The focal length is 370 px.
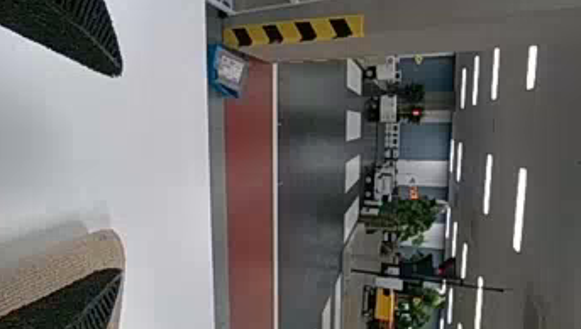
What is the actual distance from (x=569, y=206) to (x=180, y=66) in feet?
16.035

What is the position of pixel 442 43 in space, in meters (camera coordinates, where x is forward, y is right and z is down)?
(2.232, 0.898, -0.718)

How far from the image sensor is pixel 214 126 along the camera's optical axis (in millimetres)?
2245

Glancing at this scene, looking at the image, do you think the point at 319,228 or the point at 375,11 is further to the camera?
the point at 319,228

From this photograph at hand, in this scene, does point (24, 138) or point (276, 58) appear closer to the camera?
point (24, 138)

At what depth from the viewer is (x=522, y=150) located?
19.385 ft

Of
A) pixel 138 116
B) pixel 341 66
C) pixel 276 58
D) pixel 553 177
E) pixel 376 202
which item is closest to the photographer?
pixel 138 116

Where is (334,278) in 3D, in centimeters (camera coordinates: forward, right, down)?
(606.8, 71.5, 189.0)

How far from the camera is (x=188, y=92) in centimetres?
40.5

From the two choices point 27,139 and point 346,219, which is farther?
point 346,219

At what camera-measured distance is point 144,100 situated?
338 mm

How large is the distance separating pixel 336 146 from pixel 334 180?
53.6cm

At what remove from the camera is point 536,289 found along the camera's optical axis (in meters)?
4.984

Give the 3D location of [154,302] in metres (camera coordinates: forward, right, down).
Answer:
(0.363, -0.139, 0.141)

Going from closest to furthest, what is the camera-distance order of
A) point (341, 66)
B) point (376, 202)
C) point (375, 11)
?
point (375, 11)
point (341, 66)
point (376, 202)

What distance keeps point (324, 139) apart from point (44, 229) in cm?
489.7

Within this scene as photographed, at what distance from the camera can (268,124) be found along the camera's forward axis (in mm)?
3108

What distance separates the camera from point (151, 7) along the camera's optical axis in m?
0.339

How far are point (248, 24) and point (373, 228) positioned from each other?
7.392 m

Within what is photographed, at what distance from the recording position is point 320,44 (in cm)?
218.7

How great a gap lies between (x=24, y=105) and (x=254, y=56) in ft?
8.560

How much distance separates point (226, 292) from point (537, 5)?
7.828 feet

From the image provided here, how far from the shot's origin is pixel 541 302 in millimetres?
4779
